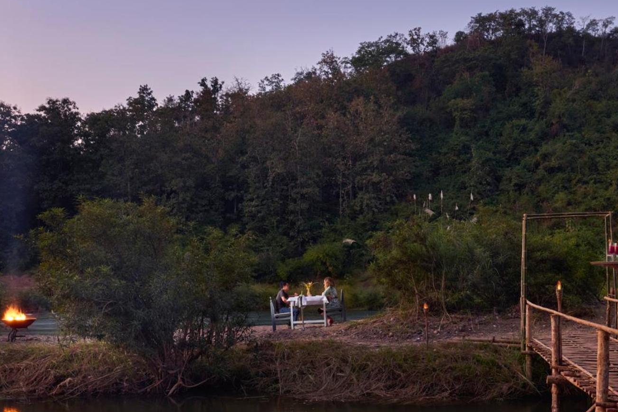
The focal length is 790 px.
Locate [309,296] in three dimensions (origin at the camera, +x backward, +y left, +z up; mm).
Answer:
(-18019, -19, -2057)

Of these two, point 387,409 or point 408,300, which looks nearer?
point 387,409

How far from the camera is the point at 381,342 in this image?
15032 mm

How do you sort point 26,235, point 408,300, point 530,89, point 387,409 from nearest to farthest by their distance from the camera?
point 387,409 < point 408,300 < point 26,235 < point 530,89

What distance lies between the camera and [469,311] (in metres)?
16.2

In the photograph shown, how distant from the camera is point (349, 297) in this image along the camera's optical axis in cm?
2783

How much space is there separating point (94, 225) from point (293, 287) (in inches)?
776

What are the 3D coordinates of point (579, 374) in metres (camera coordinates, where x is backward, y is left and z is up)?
(-9.88, -3.45, -2.15)

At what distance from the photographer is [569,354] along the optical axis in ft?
35.5

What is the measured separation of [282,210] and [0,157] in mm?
13069

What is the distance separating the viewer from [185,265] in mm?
14421

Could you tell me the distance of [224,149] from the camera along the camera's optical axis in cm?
4000

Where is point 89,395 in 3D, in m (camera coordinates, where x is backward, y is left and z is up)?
(-14.79, 4.04, -3.48)

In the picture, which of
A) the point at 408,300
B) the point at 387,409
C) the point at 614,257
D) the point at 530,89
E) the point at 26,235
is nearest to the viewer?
the point at 614,257

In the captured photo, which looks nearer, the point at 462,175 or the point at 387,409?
the point at 387,409

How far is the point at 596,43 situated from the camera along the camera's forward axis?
172 feet

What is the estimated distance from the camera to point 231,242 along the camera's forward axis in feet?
50.0

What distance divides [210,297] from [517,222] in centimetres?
777

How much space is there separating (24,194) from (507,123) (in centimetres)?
2423

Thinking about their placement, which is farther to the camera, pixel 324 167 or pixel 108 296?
pixel 324 167

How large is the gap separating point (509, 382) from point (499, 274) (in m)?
3.41

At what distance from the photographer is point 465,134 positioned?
41756mm

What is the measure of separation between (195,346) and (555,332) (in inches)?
269
